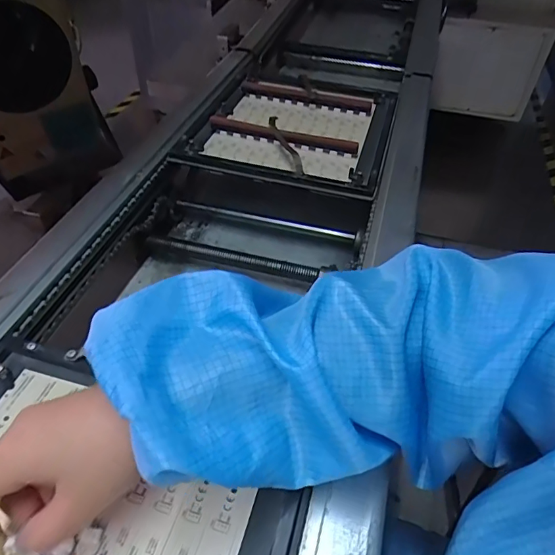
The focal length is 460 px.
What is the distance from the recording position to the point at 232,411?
0.874 ft

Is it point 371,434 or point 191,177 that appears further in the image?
point 191,177

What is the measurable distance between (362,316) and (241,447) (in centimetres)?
11.1

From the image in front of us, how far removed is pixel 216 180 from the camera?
68.2 centimetres

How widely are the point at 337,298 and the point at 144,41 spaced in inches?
66.18

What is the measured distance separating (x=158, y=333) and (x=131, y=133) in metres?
2.157

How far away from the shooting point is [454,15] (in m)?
1.351

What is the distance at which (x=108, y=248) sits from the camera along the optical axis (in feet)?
1.699

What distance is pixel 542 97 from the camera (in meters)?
1.959

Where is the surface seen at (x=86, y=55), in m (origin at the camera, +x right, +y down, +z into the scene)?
(-0.835, -0.970, 1.995)

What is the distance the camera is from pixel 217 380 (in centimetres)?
26.1

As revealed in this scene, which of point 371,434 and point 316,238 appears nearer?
point 371,434

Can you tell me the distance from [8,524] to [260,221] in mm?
458

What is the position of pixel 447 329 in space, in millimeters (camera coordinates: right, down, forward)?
(110, 34, 294)

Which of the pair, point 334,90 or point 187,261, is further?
point 334,90

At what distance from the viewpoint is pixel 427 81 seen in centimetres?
76.0

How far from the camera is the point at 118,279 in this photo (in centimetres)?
59.7

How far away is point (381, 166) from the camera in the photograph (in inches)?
23.73

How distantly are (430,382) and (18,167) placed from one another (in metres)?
0.560

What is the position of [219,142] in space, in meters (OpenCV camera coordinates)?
(-0.080, -0.187, 0.631)

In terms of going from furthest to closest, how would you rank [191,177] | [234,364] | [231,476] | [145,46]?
1. [145,46]
2. [191,177]
3. [234,364]
4. [231,476]

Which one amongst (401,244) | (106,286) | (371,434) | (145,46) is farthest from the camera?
(145,46)

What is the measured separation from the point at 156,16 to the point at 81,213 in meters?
1.405
